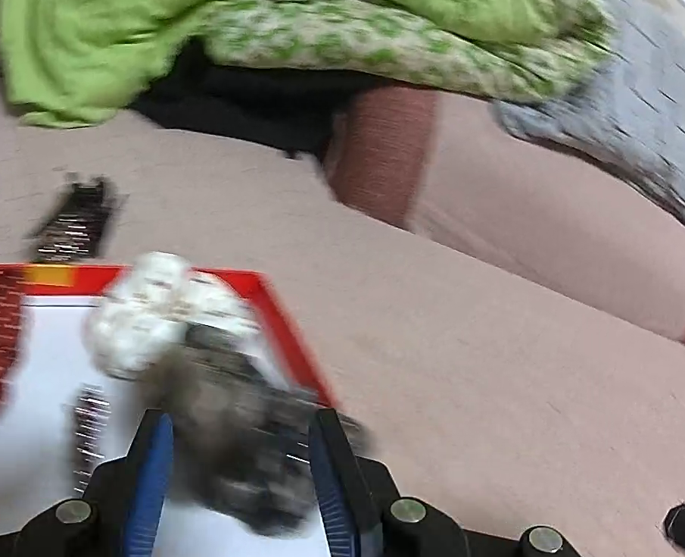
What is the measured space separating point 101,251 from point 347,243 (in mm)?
243

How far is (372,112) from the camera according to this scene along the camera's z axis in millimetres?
551

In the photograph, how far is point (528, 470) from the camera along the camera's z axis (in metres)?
0.299

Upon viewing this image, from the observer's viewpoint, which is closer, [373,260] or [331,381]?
[331,381]

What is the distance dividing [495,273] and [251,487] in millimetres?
475

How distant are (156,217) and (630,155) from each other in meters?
0.643

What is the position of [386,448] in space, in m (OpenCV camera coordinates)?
(0.029, 0.100, 0.266)

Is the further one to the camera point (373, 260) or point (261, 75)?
point (261, 75)

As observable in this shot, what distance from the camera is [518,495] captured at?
0.275 metres

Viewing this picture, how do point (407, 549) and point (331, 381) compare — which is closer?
point (407, 549)

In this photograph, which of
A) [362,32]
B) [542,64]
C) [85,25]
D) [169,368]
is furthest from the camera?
[542,64]

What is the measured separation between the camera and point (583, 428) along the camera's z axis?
1.215ft

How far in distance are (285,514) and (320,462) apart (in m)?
0.094

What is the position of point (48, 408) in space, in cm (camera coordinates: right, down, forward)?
(-13.5, 6.1, 17.8)

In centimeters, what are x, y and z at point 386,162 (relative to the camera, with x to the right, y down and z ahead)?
(5.6, -14.0, 55.4)

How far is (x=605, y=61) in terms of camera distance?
0.543 meters

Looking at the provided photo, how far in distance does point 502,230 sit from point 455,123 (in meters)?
0.152

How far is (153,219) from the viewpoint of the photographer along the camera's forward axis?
0.351m

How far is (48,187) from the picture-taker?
329 millimetres

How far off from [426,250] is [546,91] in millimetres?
286

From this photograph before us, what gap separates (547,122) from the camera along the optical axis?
1.835 ft

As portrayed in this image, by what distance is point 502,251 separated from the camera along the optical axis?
607 mm

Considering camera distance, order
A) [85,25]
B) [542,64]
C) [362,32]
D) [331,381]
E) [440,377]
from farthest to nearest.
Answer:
[542,64] → [362,32] → [85,25] → [440,377] → [331,381]
